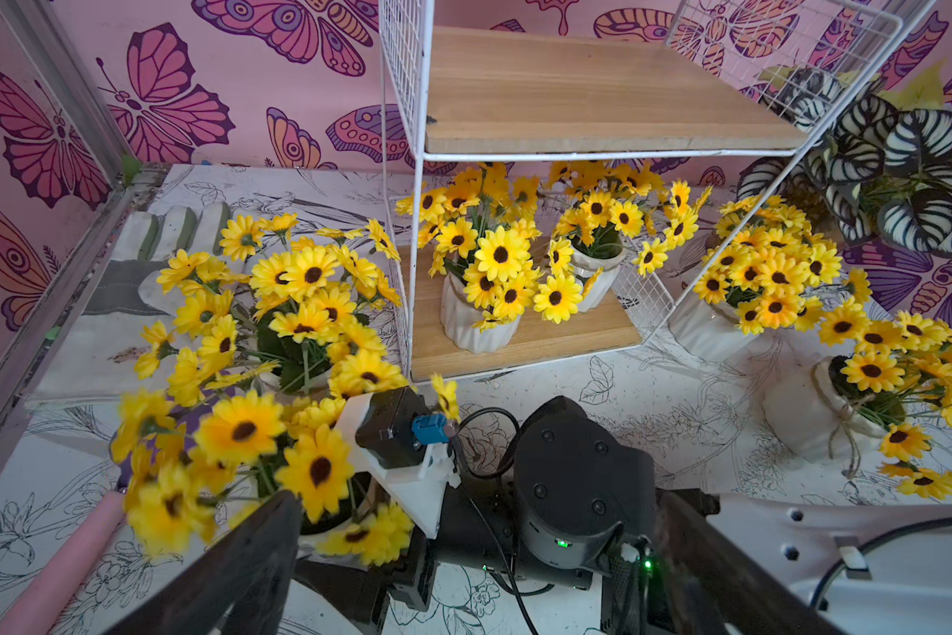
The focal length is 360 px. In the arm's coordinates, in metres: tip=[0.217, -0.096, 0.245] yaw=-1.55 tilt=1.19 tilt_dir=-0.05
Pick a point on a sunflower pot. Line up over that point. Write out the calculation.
Sunflower pot: pixel (245, 434)
Going straight down, the gripper lands at: (424, 596)
Gap right in the picture: about -0.105 m
Gap up in the picture: about 0.051 m
Picture right, in the arm's axes = (cos(yaw), sin(yaw)) = (cos(-1.55), sin(-1.55)) = (0.021, -1.000)
Picture up, in the arm's axes = (-sin(yaw), cos(yaw)) = (1.000, 0.021)
Move = gap right * picture right + gap up * picture up = -0.105 * (0.021, -1.000) + 0.051 * (1.000, 0.021) = (0.049, 0.106) m
Goal = tip + move = (0.217, -0.096) + (0.049, 0.106) = (0.266, 0.010) m
Length of the move = sqrt(0.049^2 + 0.106^2) = 0.117 m
Lined up to begin with (within 0.02 m)? 0.117 >= 0.02, so no
